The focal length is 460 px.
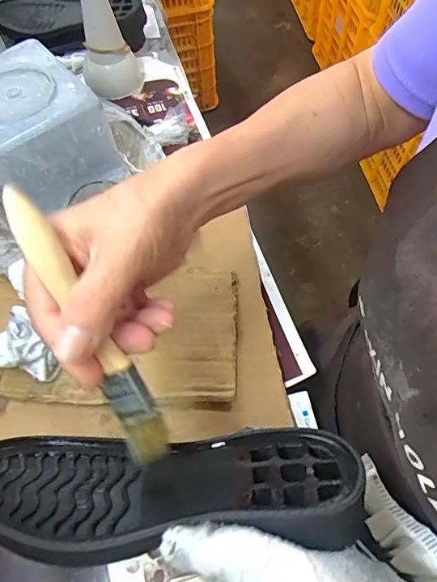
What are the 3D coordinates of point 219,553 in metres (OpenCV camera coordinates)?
(0.001, 0.104, 0.196)

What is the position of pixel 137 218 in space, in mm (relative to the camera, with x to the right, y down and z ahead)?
(-40, -36, 226)

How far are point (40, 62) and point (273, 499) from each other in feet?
1.216

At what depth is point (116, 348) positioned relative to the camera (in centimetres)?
22.9

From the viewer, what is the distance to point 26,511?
24.2cm

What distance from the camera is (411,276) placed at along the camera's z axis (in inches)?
7.98

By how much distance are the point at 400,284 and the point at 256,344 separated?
20.3cm

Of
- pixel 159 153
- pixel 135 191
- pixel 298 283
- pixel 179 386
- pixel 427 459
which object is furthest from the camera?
pixel 298 283

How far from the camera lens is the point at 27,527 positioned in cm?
23.1

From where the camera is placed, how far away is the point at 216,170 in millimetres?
274

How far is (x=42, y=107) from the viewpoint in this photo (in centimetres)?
35.5

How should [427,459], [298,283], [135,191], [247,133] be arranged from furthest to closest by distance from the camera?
[298,283] → [247,133] → [135,191] → [427,459]

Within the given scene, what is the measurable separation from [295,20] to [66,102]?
185.7 cm

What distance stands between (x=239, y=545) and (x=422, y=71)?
0.288 metres

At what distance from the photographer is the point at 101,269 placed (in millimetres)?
218

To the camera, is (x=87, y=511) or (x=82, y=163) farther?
(x=82, y=163)

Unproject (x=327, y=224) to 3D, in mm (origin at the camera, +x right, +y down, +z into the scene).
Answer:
(329, -201, 1372)

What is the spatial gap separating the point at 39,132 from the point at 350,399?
31.2cm

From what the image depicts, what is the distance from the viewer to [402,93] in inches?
12.02

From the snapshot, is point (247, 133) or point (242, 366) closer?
point (247, 133)

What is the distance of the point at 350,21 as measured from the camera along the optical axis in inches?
54.33

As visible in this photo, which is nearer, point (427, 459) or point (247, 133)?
point (427, 459)
